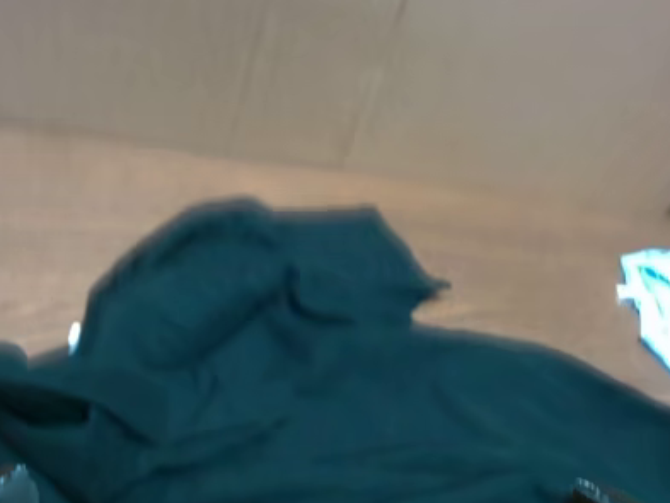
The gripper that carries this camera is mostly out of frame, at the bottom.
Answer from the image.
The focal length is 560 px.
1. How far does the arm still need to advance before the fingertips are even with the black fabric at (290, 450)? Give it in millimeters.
Roughly 212 millimeters
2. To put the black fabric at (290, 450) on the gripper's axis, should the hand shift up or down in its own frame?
Down
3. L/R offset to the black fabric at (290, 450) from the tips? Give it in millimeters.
8 millimeters left
